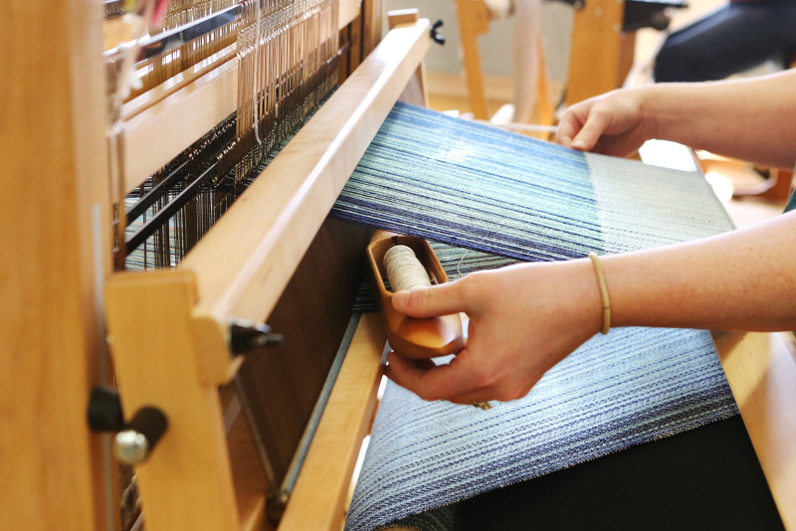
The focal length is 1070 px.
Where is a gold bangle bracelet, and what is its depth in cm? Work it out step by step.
Location: (602, 291)
Edge pixels: (595, 253), (607, 332)
Span in pixels = √((607 − 595)² + (332 − 253)²) = 80 px
True span ≈ 6.2 cm
Depth = focal length × true span ÷ span in pixels = 1070 × 6.2 ÷ 80 = 82.9 cm
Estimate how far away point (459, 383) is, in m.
0.82
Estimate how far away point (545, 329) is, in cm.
81.6
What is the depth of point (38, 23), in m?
0.60
